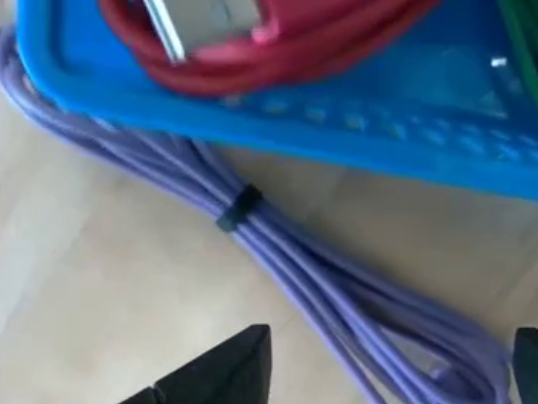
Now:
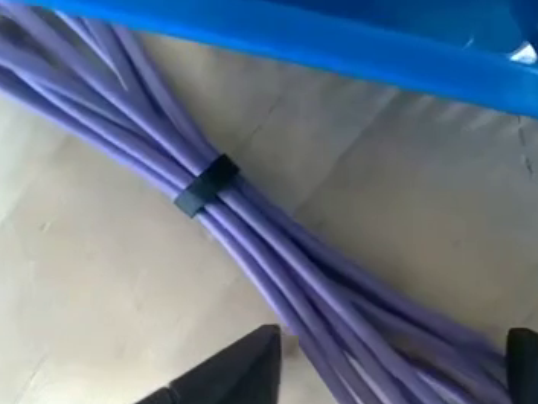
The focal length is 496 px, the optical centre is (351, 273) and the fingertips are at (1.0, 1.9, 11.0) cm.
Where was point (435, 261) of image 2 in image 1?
[415, 258]
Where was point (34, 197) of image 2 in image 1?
[100, 215]
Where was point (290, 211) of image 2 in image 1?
[303, 219]
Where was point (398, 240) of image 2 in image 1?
[386, 242]
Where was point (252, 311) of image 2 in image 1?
[269, 299]
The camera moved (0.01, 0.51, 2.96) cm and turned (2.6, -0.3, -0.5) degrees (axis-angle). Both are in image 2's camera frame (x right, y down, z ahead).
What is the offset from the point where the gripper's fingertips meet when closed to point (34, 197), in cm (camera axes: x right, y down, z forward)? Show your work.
In image 1: (100, 215)
Lens distortion: small
Corrected for the turn = (100, 215) rotated by (-2.6, 0.3, 0.5) degrees = (105, 236)
Disparity in x = 105 - 34 = 71 px
Pixels from centre = 105 - 351 = -246 px
Depth = (focal length * move right - pixels from centre * move ahead) / disparity = (496 * 0.01 - (-246) * 2.96) / 71 = (4.96 - (-728.16)) / 71 = 733.12 / 71 = 10.3 cm
Right of the camera = (x - centre x) * depth / focal length = (34 - 351) * 10.3 / 496 = -6.6 cm
Down from the camera = (y - centre y) * depth / focal length = (197 - 273) * 10.3 / 496 = -1.6 cm
Offset = (right, down, depth) - fingertips = (-6.6, -1.6, 10.3) - (1.0, 1.9, 11.0) = (-7.6, -3.5, -0.7) cm
Between the fingers? no
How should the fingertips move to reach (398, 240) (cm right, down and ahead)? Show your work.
In image 1: (386, 242)
Lens distortion: small
Corrected for the turn = (386, 242) rotated by (-2.6, 0.3, 0.5) degrees = (389, 265)
Disparity in y = 265 - 240 = 25 px
Pixels from centre = 265 - 273 = -8 px
Depth = (focal length * move down - pixels from centre * move ahead) / disparity = (496 * 0.51 - (-8) * 2.96) / 25 = (252.96 - (-23.68)) / 25 = 276.64 / 25 = 11.1 cm
Right of the camera = (x - centre x) * depth / focal length = (398 - 351) * 11.1 / 496 = 1.1 cm
Down from the camera = (y - centre y) * depth / focal length = (240 - 273) * 11.1 / 496 = -0.7 cm
Offset = (right, down, depth) - fingertips = (1.1, -0.7, 11.1) - (1.0, 1.9, 11.0) = (0.1, -2.6, 0.1) cm
Between the fingers? no
